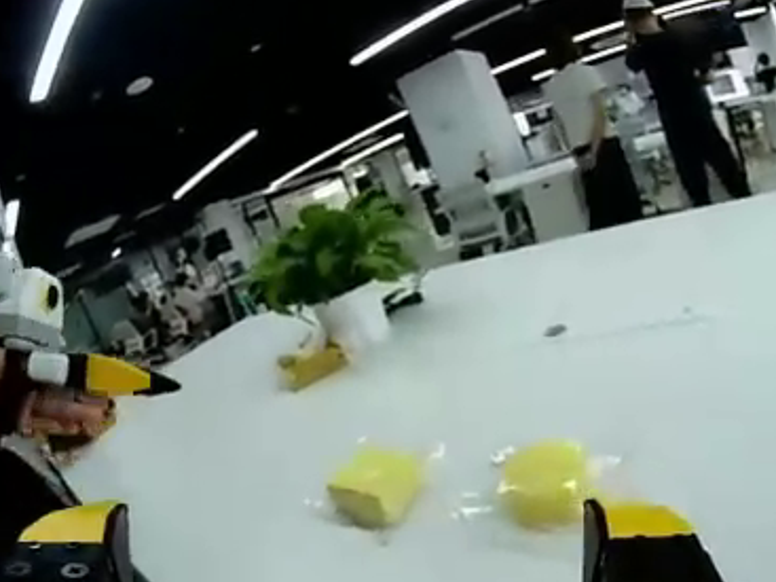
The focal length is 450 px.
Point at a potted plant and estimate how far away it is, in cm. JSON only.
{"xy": [322, 265], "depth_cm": 84.2}
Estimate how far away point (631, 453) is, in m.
0.341
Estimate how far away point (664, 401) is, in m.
0.377
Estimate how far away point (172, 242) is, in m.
5.728
